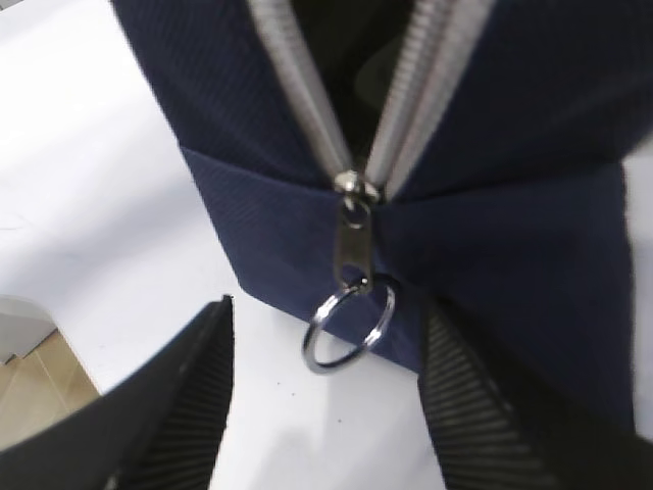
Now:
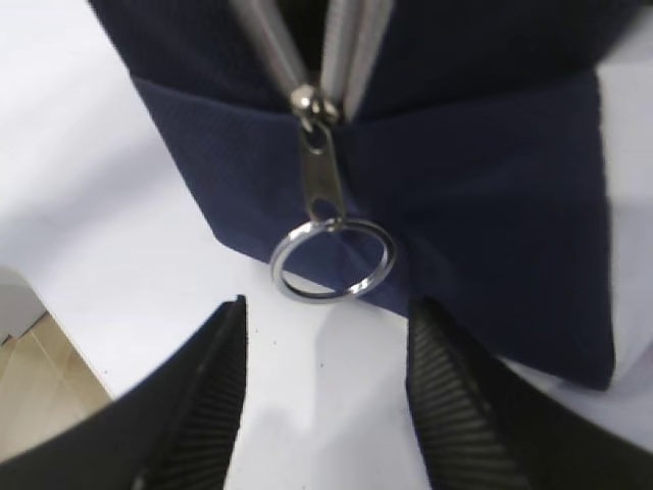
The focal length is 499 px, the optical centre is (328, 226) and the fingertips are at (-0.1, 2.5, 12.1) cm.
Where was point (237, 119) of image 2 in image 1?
[280, 192]
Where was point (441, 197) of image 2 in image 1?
[467, 268]
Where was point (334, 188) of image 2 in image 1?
[366, 257]
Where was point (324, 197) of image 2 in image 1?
[355, 264]
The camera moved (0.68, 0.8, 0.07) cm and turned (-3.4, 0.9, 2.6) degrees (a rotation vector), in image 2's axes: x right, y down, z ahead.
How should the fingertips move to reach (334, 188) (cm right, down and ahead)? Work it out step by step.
Same point in image 1: (366, 257)
Lens distortion: small
Corrected for the turn = (366, 257) rotated by (3.4, -0.9, -2.6) degrees = (359, 226)
Parallax in y = 226 - 188 = 38 px
Pixels from centre = 226 - 226 = 0 px
Depth = (focal length * move down - pixels from centre * move ahead) / parallax = (499 * 0.8 - 0 * 0.07) / 38 = (399.2 - 0) / 38 = 399.2 / 38 = 10.5 cm
Right of the camera = (x - centre x) * depth / focal length = (334 - 328) * 10.5 / 499 = 0.1 cm
Down from the camera = (y - centre y) * depth / focal length = (188 - 226) * 10.5 / 499 = -0.8 cm
From the fingertips = (right, down, depth) - fingertips = (0.1, -0.8, 10.5) - (-0.1, 2.5, 12.1) = (0.2, -3.3, -1.6) cm
Would closing now pinch that exact spot? no
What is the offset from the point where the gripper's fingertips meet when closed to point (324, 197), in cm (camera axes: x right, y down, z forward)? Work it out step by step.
Same point in image 1: (355, 264)
Lens distortion: small
Corrected for the turn = (355, 264) rotated by (3.4, -0.9, -2.6) degrees = (348, 233)
Parallax in y = 233 - 197 = 36 px
Pixels from centre = 233 - 226 = 7 px
Depth = (focal length * move down - pixels from centre * move ahead) / parallax = (499 * 0.8 - 7 * 0.07) / 36 = (399.2 - 0.49) / 36 = 398.71 / 36 = 11.1 cm
Right of the camera = (x - centre x) * depth / focal length = (324 - 328) * 11.1 / 499 = -0.1 cm
Down from the camera = (y - centre y) * depth / focal length = (197 - 226) * 11.1 / 499 = -0.6 cm
From the fingertips = (right, down, depth) - fingertips = (-0.1, -0.6, 11.1) - (-0.1, 2.5, 12.1) = (0.0, -3.1, -1.0) cm
Would closing now pinch that exact spot? no
